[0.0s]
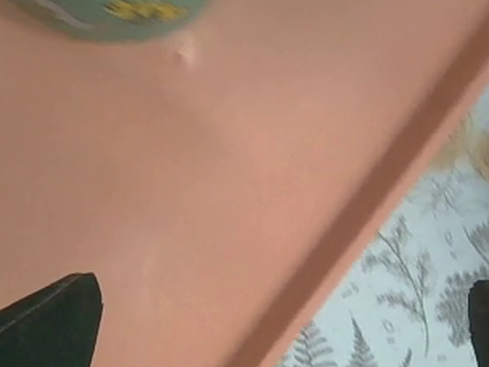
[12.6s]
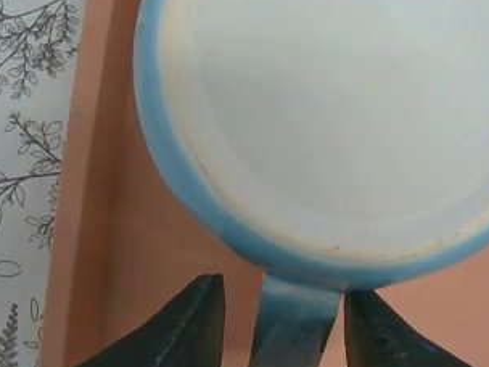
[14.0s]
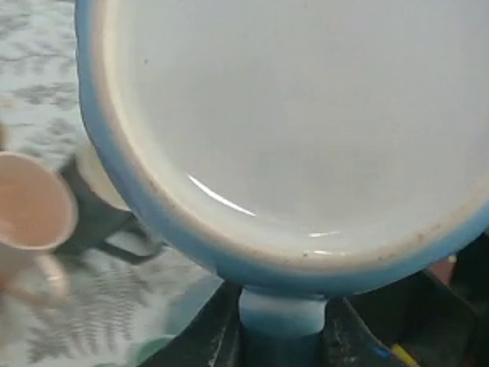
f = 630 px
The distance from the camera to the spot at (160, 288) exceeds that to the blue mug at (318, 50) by 55.7 cm.
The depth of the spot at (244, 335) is 10.9 cm.
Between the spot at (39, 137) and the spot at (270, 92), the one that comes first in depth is the spot at (270, 92).
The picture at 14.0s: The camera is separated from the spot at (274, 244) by 10.6 cm.
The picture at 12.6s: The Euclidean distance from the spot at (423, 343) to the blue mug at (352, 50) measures 5.2 cm.
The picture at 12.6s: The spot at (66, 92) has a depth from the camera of 21.5 cm.
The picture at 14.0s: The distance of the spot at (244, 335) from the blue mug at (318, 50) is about 5.1 cm.
